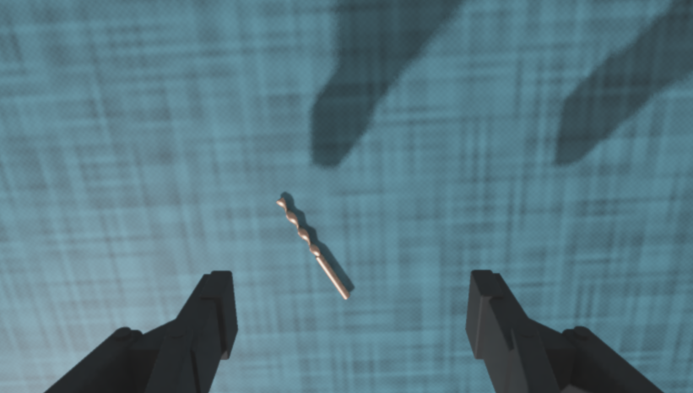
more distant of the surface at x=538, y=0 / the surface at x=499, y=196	the surface at x=499, y=196
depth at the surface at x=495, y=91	7.7 in
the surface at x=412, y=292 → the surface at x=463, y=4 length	4.7 in
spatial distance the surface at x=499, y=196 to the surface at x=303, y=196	3.1 in
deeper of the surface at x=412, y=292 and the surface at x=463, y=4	the surface at x=412, y=292
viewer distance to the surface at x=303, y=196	8.4 in
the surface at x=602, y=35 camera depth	7.4 in
